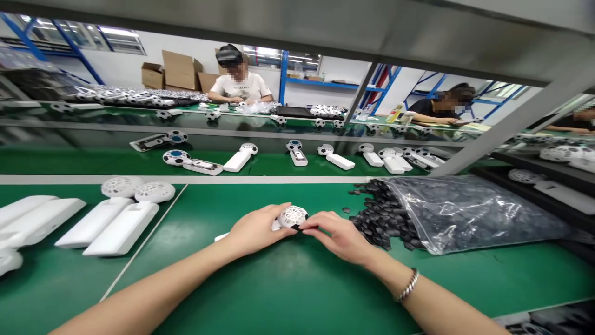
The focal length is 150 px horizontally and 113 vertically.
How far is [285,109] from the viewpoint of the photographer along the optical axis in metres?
1.288

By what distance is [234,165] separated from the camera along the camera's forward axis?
0.452 metres

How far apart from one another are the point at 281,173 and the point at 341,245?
35.0 cm

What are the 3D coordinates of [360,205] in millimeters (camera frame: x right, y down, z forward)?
(178, 132, 388)

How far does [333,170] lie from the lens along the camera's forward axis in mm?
580

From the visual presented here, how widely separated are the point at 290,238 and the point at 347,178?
0.877ft

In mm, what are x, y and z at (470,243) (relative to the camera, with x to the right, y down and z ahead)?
(356, 202, 290)

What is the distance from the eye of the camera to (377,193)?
426mm

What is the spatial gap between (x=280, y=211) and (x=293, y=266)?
0.402 ft

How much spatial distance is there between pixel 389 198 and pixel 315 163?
11.89 inches

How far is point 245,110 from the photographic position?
1060 mm

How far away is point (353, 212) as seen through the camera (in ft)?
1.194

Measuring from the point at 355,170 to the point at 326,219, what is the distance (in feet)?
1.370

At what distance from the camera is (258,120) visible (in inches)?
45.91

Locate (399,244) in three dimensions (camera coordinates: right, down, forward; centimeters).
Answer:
(22.4, 21.6, 30.7)

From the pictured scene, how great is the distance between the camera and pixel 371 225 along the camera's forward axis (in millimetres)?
329

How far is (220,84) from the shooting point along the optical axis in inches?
46.71

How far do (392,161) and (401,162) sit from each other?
0.128ft
